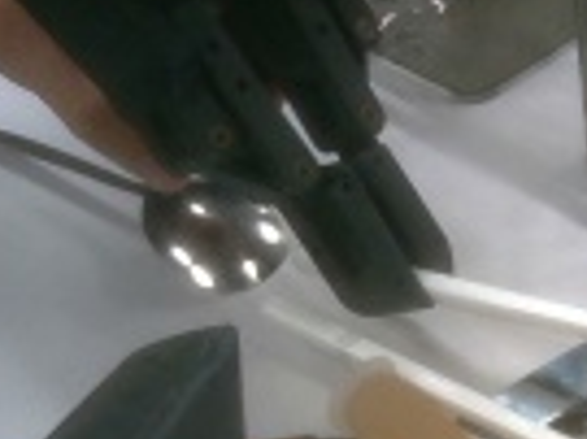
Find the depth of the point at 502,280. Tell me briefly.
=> The camera is 26.9 centimetres from the point at 502,280.
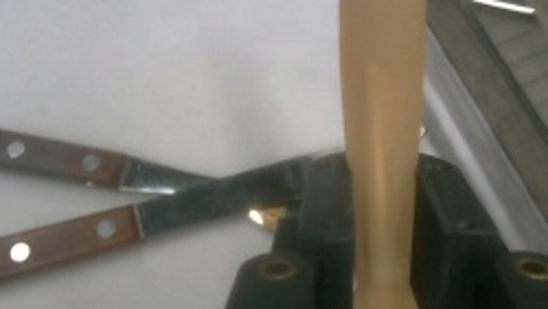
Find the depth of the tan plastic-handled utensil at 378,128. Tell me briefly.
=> The camera is 7.6 centimetres from the tan plastic-handled utensil at 378,128.
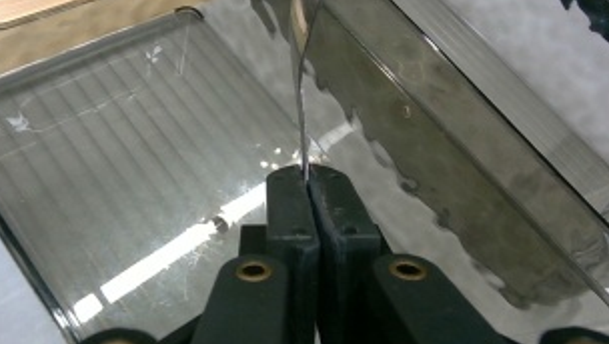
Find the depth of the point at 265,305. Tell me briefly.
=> The camera is 6.3 centimetres from the point at 265,305.
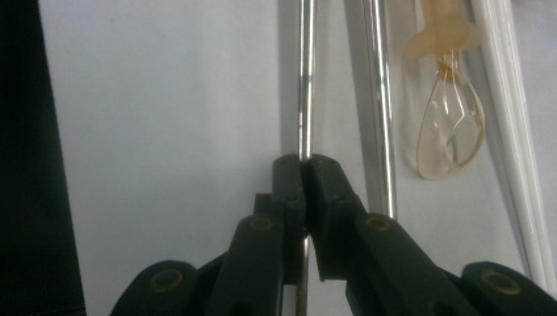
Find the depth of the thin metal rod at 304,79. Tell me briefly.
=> The camera is 11.0 centimetres from the thin metal rod at 304,79.
